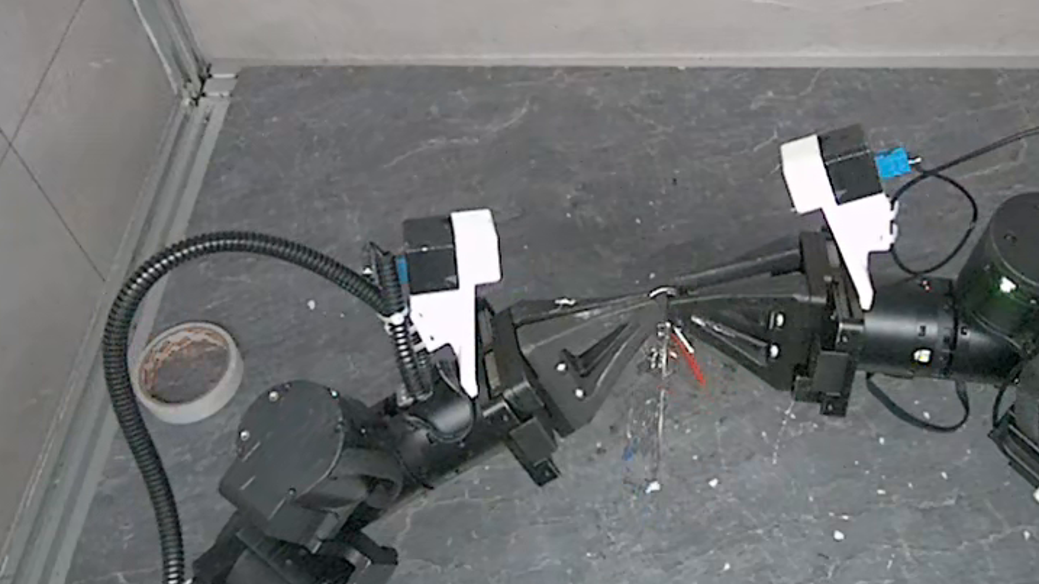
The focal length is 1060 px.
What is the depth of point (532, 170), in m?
1.14
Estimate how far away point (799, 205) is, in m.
0.55
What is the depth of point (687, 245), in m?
1.07
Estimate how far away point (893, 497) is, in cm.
90.7
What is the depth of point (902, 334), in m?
0.57
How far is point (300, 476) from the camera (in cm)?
49.6
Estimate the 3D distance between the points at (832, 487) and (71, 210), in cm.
76.6
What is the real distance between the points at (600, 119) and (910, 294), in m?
0.65
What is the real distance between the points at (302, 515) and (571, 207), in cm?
60.6
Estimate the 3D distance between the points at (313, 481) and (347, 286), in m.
0.09
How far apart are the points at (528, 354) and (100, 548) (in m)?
0.56
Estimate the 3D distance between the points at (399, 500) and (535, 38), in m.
0.74
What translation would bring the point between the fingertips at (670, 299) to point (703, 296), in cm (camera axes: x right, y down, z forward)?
1.8, -0.4, -1.8
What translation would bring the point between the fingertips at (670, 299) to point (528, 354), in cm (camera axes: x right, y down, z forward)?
-7.5, 2.3, -4.5
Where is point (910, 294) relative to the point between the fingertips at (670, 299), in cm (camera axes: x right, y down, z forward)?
13.1, -0.5, -1.9
